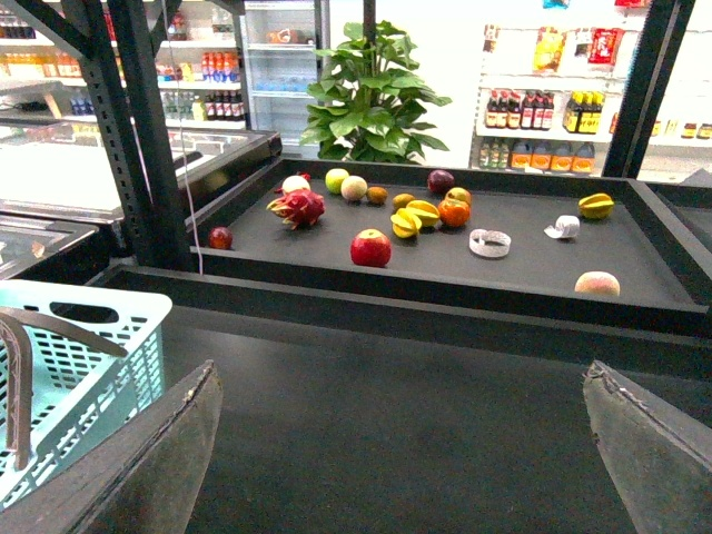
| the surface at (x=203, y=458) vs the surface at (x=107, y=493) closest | the surface at (x=107, y=493) |
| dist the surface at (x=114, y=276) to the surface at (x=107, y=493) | 91.4 centimetres |
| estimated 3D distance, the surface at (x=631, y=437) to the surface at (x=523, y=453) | 59.2 centimetres |
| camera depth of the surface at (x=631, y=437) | 8.3 centimetres |
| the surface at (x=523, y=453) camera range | 60.5 centimetres |
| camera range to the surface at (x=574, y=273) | 103.7 centimetres |
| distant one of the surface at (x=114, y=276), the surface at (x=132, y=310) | the surface at (x=114, y=276) |
